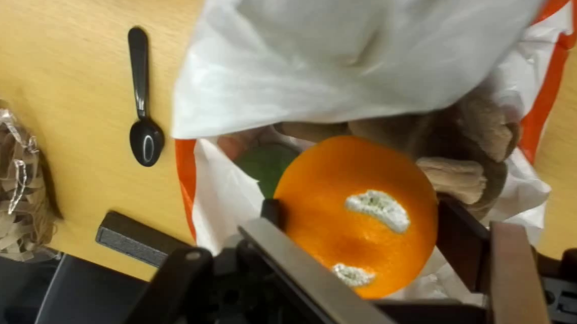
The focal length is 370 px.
Input: Which is closer: the surface at <86, 93>, the surface at <497, 286>?
Output: The surface at <497, 286>
Input: How far from the camera would you say the surface at <7, 255> is?
Output: 51 cm
Input: Looking at this photo, what's the depth of the surface at <198, 77>?
Output: 17 cm
Input: Straight-line distance, the surface at <198, 77> to the surface at <414, 136>?
Output: 15 cm
Input: Can you estimate how far the surface at <7, 255> is from the surface at <86, 93>?
Output: 29 cm
Input: Camera-to-surface at <414, 136> range?
Output: 24 cm
Input: How far from the camera would you say the surface at <513, 282> is?
Output: 9 cm
Input: Let me know whether the surface at <361, 100> is farther from the camera than 10 cm.
Output: Yes
